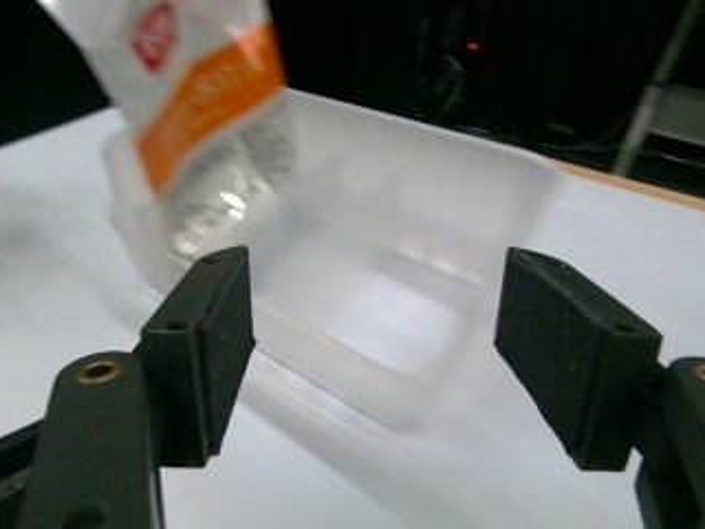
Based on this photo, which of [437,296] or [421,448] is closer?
[421,448]

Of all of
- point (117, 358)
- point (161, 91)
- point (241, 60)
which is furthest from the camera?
point (241, 60)

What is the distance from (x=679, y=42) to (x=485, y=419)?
4.901 feet

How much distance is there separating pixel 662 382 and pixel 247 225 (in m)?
0.23

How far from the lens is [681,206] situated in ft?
1.30

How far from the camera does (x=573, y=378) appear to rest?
3.17 inches

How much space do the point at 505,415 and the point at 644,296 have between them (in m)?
0.14

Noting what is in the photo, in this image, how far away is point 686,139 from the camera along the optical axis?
1422mm

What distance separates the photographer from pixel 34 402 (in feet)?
0.79

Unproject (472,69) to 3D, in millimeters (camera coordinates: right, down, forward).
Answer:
(462, -754, 1866)

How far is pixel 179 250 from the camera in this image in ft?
0.85

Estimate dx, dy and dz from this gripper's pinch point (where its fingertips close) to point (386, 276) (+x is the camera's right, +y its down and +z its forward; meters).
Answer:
(0.018, 0.002, 0.205)

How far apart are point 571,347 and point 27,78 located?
116.0 cm

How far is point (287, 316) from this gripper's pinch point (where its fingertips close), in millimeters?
114

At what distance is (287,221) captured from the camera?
304 millimetres

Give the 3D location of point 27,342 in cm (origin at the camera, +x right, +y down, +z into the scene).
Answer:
(-19.1, 4.6, 27.2)

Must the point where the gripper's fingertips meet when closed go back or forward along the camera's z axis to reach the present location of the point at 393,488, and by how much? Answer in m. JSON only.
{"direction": "forward", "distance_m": 0.101}

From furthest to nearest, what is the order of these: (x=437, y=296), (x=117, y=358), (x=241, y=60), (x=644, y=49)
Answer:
1. (x=644, y=49)
2. (x=437, y=296)
3. (x=241, y=60)
4. (x=117, y=358)

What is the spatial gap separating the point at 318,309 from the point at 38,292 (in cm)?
18.6

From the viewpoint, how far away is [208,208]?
283mm

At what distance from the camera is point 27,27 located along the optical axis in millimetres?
900

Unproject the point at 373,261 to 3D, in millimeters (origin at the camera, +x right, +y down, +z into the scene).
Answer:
(14, -2, 327)

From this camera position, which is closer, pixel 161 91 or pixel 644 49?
pixel 161 91

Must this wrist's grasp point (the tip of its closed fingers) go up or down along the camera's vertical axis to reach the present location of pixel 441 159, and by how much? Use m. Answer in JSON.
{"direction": "up", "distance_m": 0.069}

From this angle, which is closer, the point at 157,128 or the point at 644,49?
the point at 157,128

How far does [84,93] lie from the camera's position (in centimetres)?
104.4

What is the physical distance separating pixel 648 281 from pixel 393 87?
1353 millimetres
